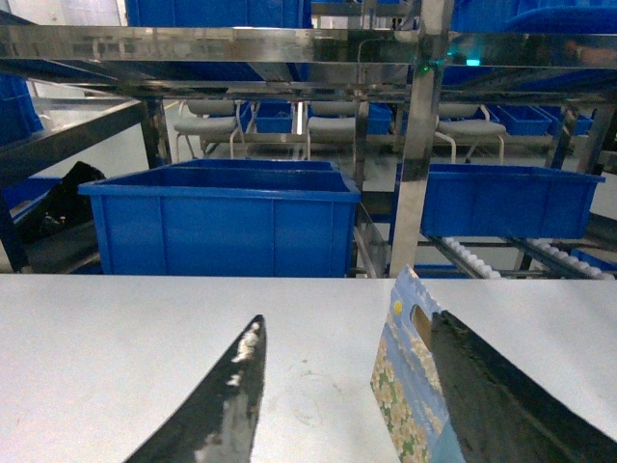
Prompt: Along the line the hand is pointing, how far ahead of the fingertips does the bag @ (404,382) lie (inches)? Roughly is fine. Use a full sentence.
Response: In the gripper's forward direction, the gap from the tips to the bag @ (404,382) measures 6 inches.

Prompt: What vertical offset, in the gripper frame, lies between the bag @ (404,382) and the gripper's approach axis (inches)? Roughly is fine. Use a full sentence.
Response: The up/down move of the end effector in its own frame that lines it up with the bag @ (404,382) is 8 inches down.

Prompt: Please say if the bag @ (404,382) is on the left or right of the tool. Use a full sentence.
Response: Relative to the gripper, the bag @ (404,382) is on the right.

